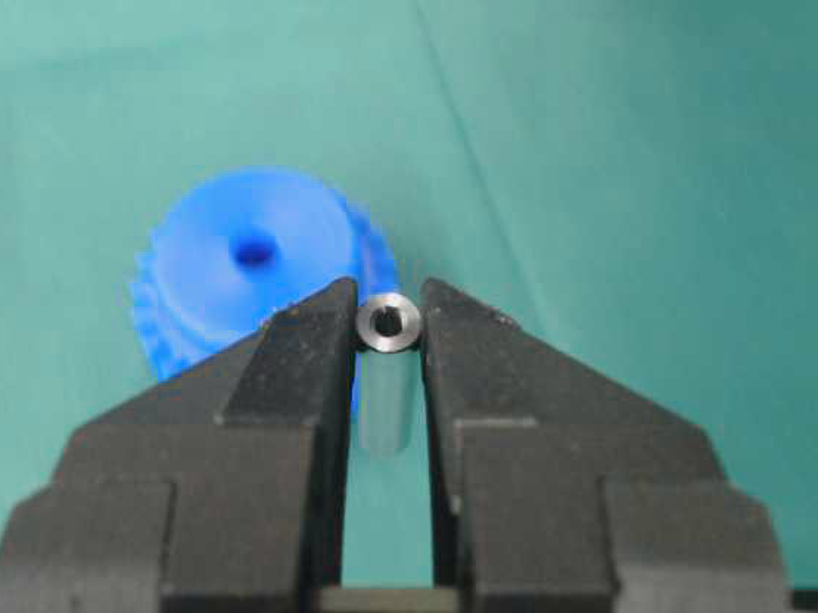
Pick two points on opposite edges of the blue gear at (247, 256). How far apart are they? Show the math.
Physical span ≈ 7.4 cm
Endpoints: (133, 301), (363, 212)
Apparent span = √((363 − 133)² + (301 − 212)²) = 247 px
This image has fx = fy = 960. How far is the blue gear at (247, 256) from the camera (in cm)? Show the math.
Depth = focal length × physical span / apparent span = 960 × 7.4 / 247 = 28.8 cm
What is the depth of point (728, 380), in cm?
29.4
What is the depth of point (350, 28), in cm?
39.1
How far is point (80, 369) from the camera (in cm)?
30.6
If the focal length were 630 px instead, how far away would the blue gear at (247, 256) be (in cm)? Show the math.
Depth = focal length × physical span / apparent span = 630 × 7.4 / 247 = 18.9 cm
